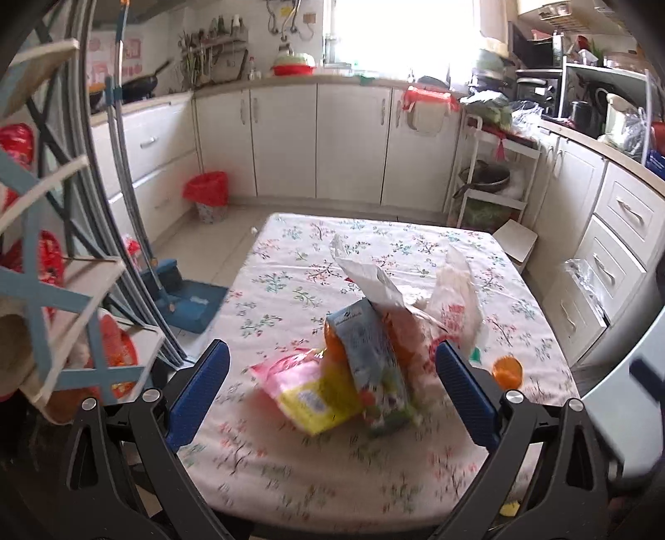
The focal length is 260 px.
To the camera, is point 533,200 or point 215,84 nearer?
point 533,200

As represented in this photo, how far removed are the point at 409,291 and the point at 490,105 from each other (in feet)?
3.265

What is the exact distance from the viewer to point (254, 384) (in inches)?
9.51

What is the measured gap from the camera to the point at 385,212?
141.4cm

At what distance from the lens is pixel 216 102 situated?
1.094m

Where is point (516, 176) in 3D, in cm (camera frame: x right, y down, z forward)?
(91.7, -46.2, 95.5)

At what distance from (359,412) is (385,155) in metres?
1.261

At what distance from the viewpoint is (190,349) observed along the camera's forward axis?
72.7 cm

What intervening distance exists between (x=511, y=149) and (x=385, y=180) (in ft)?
2.267

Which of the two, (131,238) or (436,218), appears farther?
(436,218)

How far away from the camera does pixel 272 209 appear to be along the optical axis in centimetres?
146.7

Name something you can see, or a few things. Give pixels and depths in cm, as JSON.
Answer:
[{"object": "blue drink carton", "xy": [369, 366], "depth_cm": 19.9}, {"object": "orange peel", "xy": [508, 371], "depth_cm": 22.2}, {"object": "red liner", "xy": [207, 195], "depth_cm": 122.9}, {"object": "floral-cloth table", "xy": [290, 266], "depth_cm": 39.8}, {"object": "white plastic bag", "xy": [452, 290], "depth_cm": 20.7}]

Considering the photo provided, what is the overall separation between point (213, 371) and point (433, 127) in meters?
1.261

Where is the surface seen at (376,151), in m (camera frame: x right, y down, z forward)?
(0.234, -0.609, 1.204)

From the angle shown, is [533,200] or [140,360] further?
[533,200]

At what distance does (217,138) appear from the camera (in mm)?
1233

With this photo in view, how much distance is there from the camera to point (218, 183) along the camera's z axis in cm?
124.4

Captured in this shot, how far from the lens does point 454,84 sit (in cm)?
120.9
